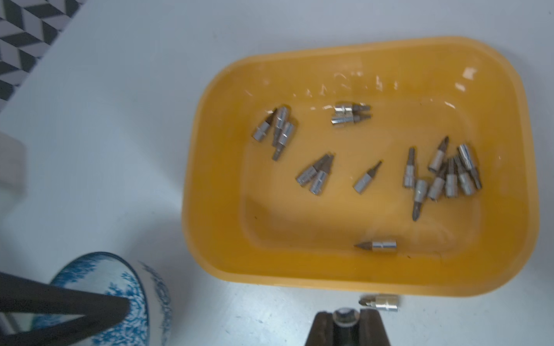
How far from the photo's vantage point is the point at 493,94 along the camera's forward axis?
0.540 ft

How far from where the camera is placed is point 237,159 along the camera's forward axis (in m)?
0.262

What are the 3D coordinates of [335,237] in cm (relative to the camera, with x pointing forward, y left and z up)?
(22.6, -5.3, -5.3)

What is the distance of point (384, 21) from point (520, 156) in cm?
18.1

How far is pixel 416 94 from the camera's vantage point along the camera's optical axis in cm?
21.6

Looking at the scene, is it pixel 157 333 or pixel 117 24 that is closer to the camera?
pixel 157 333

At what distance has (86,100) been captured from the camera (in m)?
0.374

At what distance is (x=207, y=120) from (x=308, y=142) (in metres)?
0.091

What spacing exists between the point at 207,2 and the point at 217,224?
0.262 meters

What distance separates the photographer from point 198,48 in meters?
0.328

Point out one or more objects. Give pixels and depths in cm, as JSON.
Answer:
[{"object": "box", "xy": [519, 250], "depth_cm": 13.4}, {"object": "desktop", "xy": [221, 9], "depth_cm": 33.0}]

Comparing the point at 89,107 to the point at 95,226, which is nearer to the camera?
the point at 95,226

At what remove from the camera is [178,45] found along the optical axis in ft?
1.117

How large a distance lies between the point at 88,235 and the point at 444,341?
1.197 feet

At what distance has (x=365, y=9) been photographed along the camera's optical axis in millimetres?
263

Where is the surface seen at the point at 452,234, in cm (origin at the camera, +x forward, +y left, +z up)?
(19.4, -14.4, -4.7)

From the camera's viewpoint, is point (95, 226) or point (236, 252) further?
point (95, 226)

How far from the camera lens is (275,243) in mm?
243
